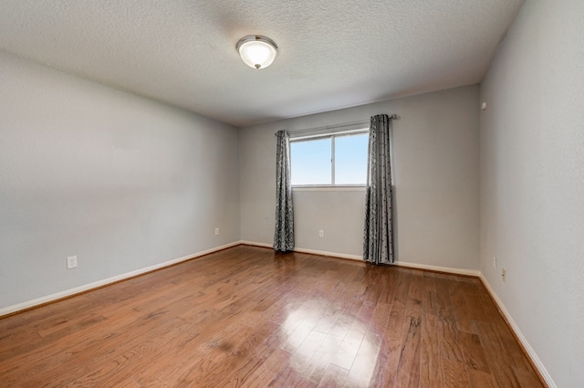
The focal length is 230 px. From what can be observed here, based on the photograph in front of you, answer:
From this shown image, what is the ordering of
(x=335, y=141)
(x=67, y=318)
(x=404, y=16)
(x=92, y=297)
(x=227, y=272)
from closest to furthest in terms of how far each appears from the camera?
1. (x=404, y=16)
2. (x=67, y=318)
3. (x=92, y=297)
4. (x=227, y=272)
5. (x=335, y=141)

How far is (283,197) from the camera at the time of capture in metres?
4.03

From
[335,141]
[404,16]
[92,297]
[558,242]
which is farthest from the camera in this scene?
[335,141]

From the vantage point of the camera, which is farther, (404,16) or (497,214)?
(497,214)

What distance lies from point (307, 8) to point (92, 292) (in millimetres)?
3454

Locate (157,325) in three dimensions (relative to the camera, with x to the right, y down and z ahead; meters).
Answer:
(-1.12, 1.09, 1.88)

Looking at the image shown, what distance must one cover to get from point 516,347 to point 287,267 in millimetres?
2354

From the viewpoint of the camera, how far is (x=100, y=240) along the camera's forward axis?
265cm

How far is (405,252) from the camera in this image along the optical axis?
10.4 ft

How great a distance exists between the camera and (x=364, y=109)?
3.42 metres

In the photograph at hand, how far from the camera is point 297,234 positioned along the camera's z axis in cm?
405

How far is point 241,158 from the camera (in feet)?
15.2

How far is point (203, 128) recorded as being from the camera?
394cm

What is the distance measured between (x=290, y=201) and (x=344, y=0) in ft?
9.50

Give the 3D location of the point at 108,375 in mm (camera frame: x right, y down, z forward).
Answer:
(-1099, 1085, 1354)

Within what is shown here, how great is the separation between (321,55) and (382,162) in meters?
1.69

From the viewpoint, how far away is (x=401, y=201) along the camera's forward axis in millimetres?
3197

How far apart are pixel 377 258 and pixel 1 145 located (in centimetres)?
425

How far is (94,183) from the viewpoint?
102 inches

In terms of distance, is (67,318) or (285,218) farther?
(285,218)

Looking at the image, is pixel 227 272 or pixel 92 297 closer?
pixel 92 297

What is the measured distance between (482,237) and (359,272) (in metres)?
1.49

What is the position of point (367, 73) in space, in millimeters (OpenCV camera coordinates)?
(830, -1328, 2498)
